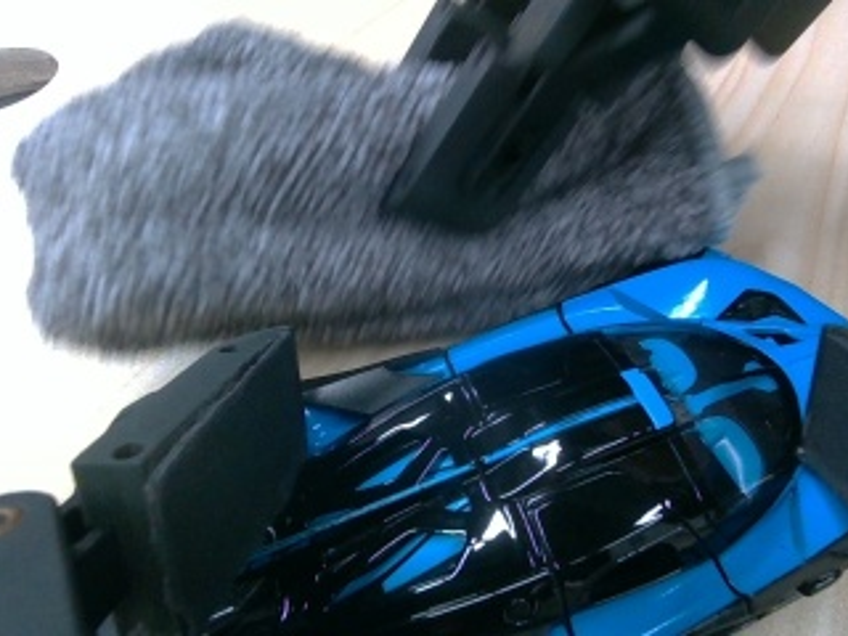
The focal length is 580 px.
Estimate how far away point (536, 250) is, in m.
0.123
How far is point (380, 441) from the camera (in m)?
0.092
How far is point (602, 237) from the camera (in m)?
0.124
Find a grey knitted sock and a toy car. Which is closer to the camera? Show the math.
Grey knitted sock: pixel (202, 178), depth ≈ 10.7 cm
Toy car: pixel (557, 486), depth ≈ 8.4 cm
Compare the depths: 8.4 < 10.7
Answer: toy car
